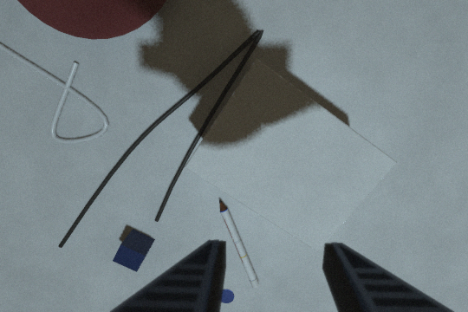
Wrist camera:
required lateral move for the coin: left
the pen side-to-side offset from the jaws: left by 2.2 cm
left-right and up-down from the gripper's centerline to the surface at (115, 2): left by 12.8 cm; up by 11.8 cm
